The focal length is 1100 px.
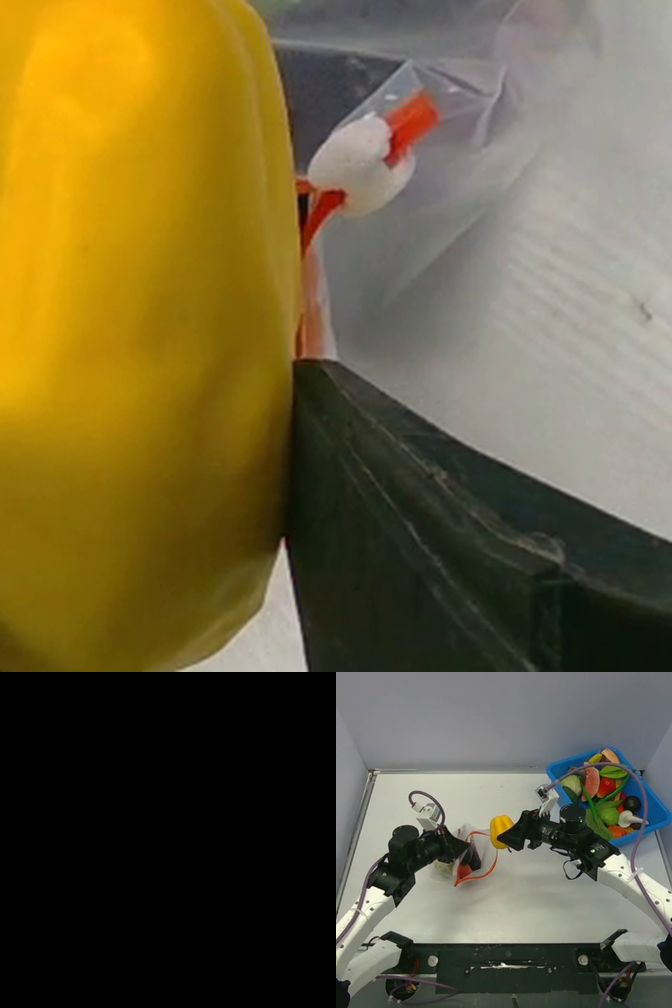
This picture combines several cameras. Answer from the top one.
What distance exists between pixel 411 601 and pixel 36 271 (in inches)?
1.94

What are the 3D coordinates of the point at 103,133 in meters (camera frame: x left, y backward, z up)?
(0.025, -0.116, 0.022)

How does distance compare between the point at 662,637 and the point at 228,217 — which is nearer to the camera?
the point at 662,637

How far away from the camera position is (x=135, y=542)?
0.12 metres

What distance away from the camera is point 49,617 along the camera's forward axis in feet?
0.40

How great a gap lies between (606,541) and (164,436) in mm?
47

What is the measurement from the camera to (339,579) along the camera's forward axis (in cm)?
12.4

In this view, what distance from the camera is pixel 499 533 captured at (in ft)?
0.30

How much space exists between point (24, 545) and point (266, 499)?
0.03 meters

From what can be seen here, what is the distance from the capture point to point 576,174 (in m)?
0.38

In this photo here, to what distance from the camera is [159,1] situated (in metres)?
0.12

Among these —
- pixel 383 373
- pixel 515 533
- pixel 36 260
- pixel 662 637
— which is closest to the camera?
pixel 662 637

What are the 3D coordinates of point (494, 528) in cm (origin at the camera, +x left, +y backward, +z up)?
(-1.2, -9.3, -1.5)

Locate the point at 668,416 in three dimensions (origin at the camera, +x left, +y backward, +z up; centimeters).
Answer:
(-9.0, -35.0, -2.2)

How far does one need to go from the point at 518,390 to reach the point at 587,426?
0.02m

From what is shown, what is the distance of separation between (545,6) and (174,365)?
287 mm

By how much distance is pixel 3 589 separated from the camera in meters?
0.12

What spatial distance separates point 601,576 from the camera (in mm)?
82

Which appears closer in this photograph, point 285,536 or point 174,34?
point 174,34

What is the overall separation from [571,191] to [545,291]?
0.109 ft

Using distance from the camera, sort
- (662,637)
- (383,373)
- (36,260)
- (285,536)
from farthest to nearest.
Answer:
1. (383,373)
2. (285,536)
3. (36,260)
4. (662,637)

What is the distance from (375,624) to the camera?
11.3 cm
